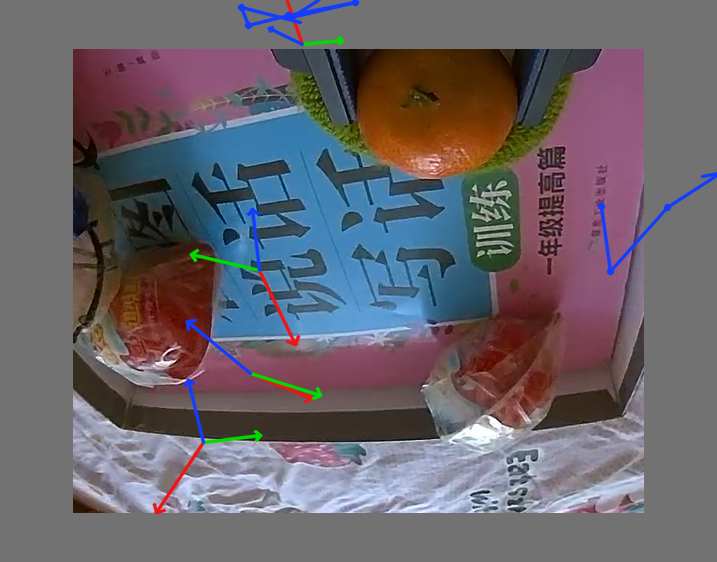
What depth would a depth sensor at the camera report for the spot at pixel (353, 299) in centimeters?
21 cm
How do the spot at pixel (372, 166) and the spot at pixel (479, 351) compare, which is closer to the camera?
the spot at pixel (372, 166)
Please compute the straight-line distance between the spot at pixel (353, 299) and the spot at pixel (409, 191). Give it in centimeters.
6 cm
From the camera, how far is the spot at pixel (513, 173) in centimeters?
16 cm
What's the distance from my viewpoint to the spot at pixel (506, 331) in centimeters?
19 cm
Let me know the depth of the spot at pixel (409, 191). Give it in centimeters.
17 cm
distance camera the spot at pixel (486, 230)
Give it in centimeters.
18 cm
